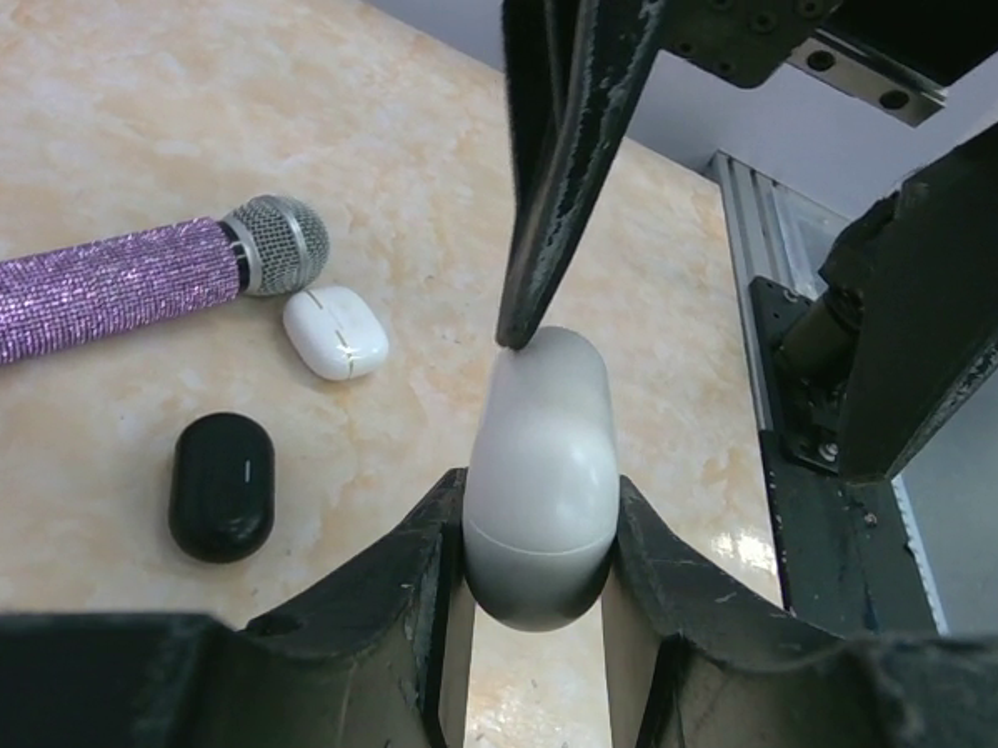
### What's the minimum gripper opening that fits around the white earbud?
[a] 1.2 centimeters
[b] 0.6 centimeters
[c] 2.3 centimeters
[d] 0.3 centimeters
[c]

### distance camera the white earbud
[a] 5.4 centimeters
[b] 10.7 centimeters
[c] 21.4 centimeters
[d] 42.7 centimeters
[b]

